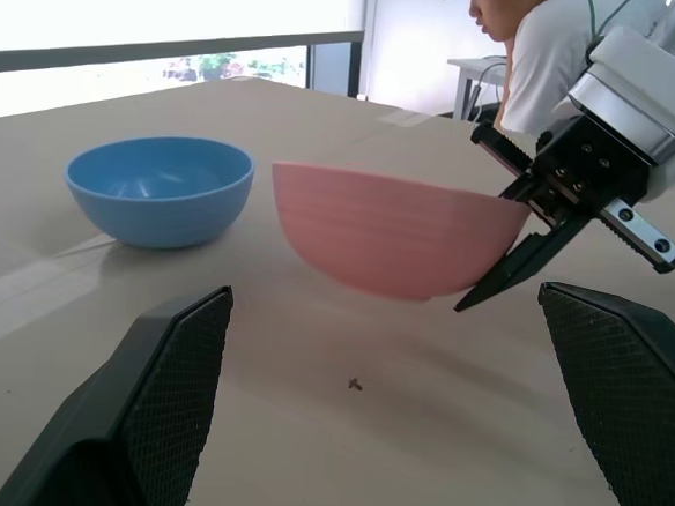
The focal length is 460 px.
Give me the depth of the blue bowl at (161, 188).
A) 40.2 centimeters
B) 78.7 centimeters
A
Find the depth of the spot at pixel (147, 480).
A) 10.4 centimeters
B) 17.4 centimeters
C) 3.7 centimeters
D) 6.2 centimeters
D
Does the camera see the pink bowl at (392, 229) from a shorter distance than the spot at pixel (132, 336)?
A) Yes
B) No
B
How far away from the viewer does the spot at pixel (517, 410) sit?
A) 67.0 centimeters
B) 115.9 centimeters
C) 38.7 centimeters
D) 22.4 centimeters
D
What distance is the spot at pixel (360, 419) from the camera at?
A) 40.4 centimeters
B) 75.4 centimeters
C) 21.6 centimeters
C
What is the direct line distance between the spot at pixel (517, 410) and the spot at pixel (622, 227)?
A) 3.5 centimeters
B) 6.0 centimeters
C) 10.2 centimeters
C
